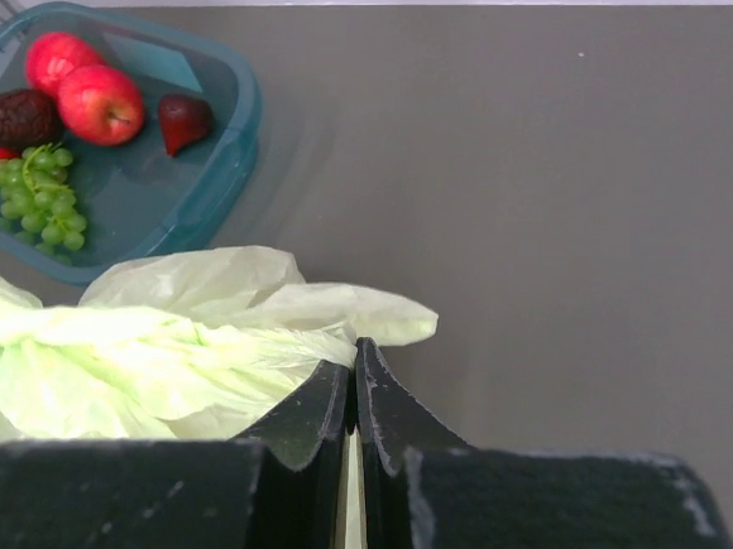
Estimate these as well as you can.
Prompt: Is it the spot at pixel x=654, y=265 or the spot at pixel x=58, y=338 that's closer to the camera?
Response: spot at pixel x=58, y=338

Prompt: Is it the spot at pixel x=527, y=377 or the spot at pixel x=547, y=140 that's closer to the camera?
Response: spot at pixel x=527, y=377

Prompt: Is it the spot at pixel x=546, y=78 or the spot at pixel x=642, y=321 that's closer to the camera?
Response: spot at pixel x=642, y=321

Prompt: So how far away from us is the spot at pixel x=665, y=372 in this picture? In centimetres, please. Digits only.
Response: 34.7

